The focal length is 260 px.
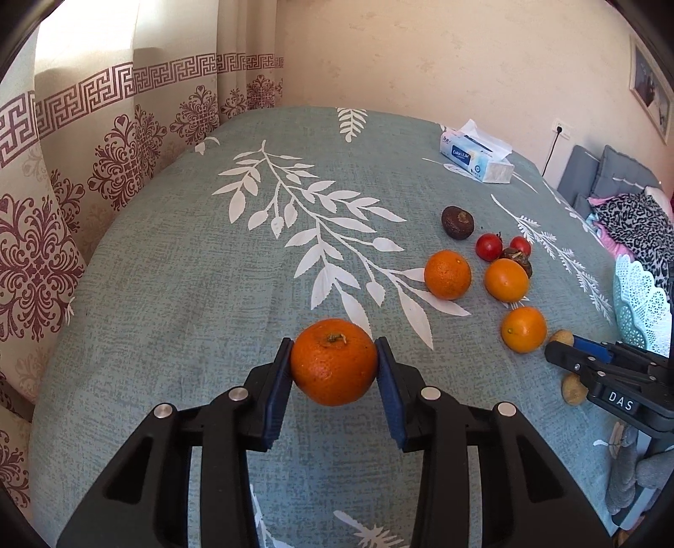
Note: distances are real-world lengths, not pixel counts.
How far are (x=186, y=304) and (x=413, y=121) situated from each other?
1.824 ft

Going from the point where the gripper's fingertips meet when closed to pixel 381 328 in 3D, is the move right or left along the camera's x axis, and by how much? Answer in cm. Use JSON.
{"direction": "right", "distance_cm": 3.3}

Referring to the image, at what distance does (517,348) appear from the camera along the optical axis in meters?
0.156

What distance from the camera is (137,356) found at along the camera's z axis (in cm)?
12.2

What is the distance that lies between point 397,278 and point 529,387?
0.140 meters

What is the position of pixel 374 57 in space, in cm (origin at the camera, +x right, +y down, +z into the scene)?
(16.9, -92.7, 78.5)

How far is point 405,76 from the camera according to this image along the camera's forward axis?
0.841 m

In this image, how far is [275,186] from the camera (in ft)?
0.908

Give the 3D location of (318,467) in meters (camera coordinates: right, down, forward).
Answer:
(-0.008, 0.097, 0.107)

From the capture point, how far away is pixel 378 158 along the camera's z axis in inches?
13.89

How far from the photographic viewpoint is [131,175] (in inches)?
9.25

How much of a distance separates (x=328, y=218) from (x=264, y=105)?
65.4 centimetres

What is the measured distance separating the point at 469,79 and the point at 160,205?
1294mm

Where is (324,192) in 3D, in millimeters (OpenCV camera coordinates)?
(-11, -97, 280)

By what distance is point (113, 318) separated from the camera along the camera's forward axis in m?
0.132

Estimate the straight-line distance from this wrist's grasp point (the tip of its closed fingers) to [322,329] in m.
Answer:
0.030

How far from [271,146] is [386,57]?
89.8 centimetres

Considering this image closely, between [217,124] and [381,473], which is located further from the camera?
[217,124]

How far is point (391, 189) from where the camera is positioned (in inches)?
11.72

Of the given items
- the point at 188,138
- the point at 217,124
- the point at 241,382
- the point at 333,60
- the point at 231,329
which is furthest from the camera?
the point at 333,60

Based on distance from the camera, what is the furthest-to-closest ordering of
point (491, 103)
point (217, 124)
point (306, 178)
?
point (491, 103), point (217, 124), point (306, 178)

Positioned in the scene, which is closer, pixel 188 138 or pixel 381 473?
pixel 381 473

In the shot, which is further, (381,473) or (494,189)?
(494,189)

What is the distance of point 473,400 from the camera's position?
5.37 inches

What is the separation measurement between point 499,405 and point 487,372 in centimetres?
10.7

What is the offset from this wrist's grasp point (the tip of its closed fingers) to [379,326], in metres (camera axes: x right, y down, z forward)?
(0.031, -0.002, 0.043)

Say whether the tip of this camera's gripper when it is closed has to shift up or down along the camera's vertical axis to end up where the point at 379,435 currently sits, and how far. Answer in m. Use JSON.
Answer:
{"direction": "down", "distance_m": 0.051}
